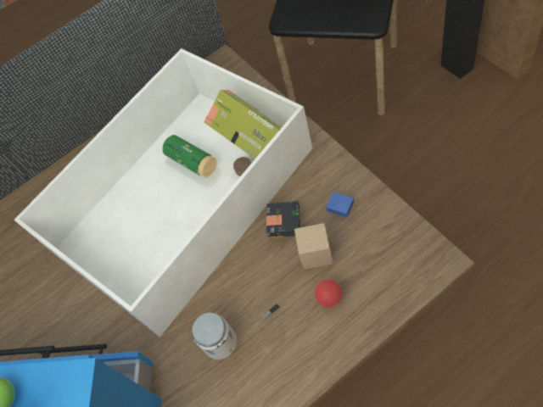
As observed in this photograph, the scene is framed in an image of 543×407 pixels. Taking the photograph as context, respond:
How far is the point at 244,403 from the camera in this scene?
1.220 meters

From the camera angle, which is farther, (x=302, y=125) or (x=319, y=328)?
(x=302, y=125)

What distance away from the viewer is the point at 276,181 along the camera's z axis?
1.433 metres

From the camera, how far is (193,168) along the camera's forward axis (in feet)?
4.888

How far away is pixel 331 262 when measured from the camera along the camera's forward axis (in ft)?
4.369

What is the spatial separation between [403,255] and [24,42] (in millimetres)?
2605

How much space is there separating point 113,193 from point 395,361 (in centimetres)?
106.9

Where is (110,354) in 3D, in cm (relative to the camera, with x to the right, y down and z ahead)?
(-33.5, 31.5, 122.0)

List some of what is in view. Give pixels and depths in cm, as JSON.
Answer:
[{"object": "jar", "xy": [214, 336], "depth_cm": 119.8}, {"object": "cylinder", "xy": [241, 165], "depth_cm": 149.4}]

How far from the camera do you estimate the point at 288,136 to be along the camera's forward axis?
137.4cm

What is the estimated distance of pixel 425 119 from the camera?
239.7cm

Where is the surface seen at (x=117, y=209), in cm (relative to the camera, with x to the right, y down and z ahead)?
(-40.1, 1.4, 152.5)

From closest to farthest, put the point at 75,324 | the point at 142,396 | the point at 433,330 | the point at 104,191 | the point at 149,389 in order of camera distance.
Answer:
the point at 142,396 → the point at 149,389 → the point at 75,324 → the point at 104,191 → the point at 433,330

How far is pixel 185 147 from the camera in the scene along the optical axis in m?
1.508

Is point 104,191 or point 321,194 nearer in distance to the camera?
point 321,194

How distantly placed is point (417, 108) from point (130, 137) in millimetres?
1348

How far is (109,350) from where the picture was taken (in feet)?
4.379

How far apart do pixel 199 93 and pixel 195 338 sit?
75.8 centimetres
